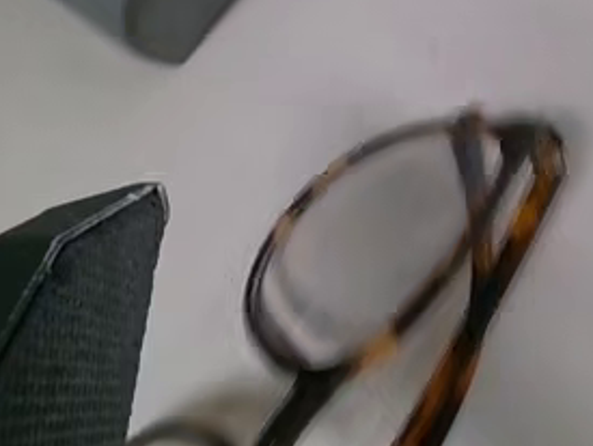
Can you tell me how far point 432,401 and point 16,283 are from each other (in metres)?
0.093

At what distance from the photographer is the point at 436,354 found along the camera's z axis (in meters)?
0.151

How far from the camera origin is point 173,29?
179 millimetres

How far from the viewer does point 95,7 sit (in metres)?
0.169

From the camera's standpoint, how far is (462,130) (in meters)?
0.164

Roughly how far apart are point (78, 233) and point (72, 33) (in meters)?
0.134

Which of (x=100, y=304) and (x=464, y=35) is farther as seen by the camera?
(x=464, y=35)

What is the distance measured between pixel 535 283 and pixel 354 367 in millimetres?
35

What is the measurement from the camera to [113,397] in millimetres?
87

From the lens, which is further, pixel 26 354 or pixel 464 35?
pixel 464 35

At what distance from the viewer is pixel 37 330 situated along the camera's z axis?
0.231ft

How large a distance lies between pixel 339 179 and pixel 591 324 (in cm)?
5.5

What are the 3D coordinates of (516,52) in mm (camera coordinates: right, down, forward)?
(44, -34, 166)

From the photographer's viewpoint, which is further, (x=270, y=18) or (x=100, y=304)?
(x=270, y=18)

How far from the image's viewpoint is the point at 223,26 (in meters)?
0.190

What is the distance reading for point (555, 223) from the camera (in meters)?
0.153

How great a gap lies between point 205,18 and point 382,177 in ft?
0.180

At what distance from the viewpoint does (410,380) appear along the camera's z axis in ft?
0.494

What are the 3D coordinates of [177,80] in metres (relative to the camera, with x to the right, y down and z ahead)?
(-0.026, -0.031, 0.188)

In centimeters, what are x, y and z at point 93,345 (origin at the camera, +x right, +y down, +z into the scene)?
(-1.8, 1.1, 8.2)
